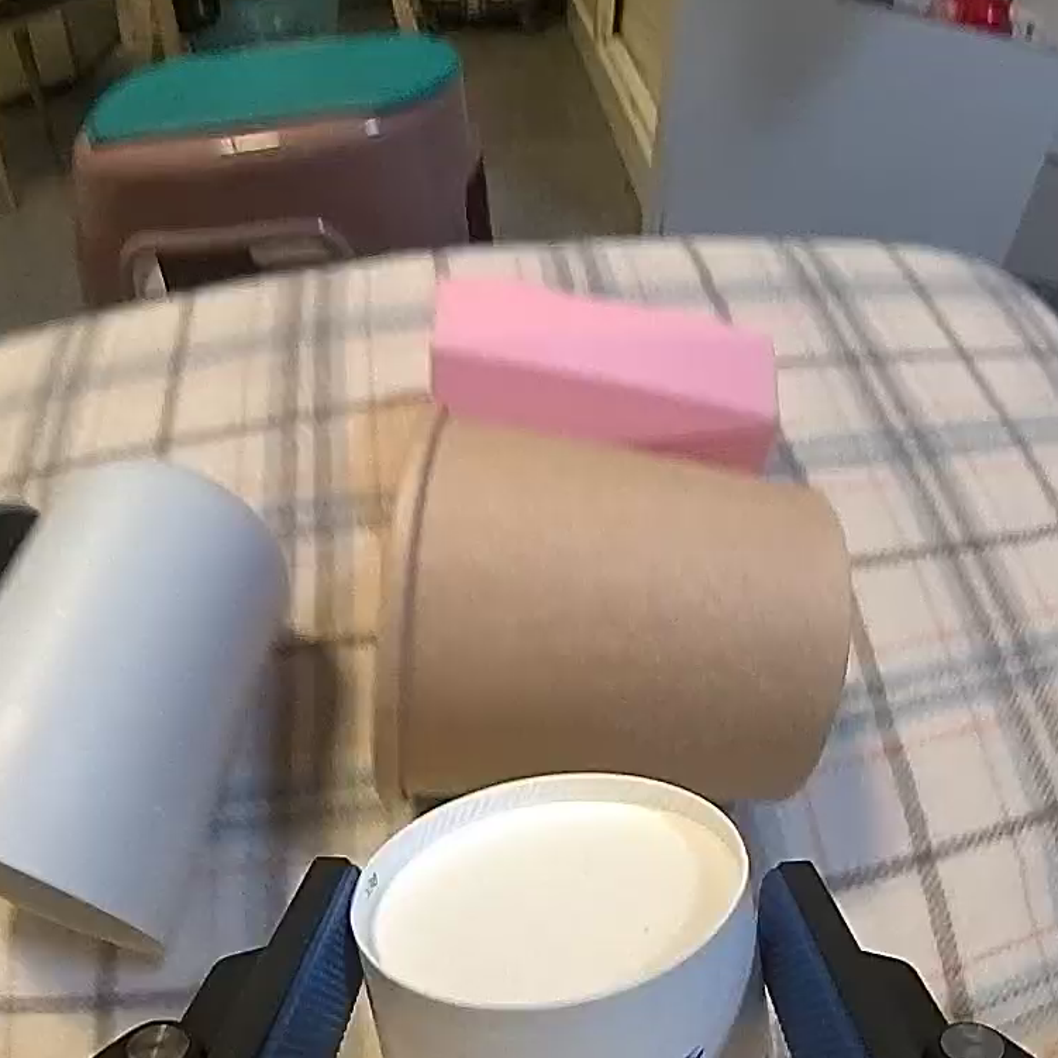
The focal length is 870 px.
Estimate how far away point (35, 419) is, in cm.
28.3
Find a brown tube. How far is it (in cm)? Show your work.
Position in the image: (581, 606)
Endpoints: (383, 605), (846, 638)
Span in the image = √((846 - 383)² + (638 - 605)²) = 464 px
Actual span ≈ 8.7 cm
Depth = focal length · actual span / span in the image = 870 · 8.7 / 464 = 16.3 cm
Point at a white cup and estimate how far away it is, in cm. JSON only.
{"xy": [558, 937], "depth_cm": 9.9}
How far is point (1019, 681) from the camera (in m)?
0.236
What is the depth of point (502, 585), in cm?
15.3
